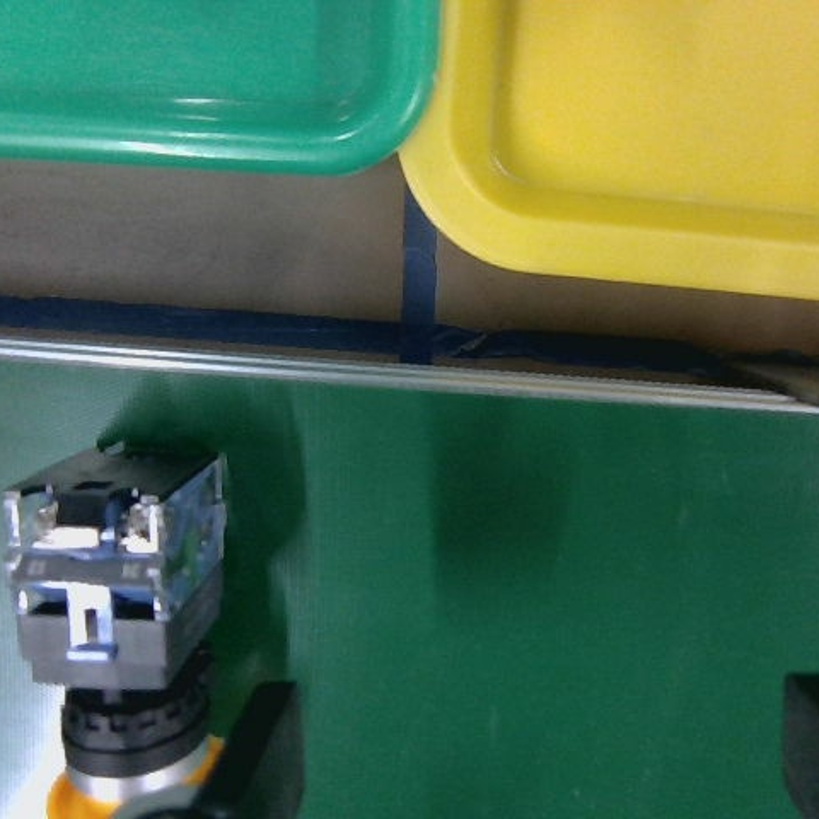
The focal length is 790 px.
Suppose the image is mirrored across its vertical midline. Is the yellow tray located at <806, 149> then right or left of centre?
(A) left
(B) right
(A) left
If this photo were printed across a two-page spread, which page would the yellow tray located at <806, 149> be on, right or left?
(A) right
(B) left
(A) right
